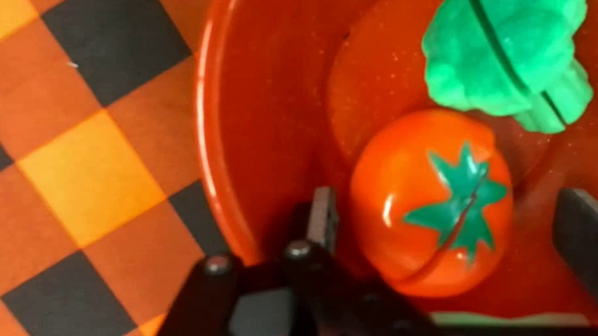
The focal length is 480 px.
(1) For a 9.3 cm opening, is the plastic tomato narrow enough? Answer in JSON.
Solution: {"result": true}
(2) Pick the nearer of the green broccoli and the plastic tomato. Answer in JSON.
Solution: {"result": "green broccoli"}
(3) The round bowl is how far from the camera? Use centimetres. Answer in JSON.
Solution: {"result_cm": 14.0}
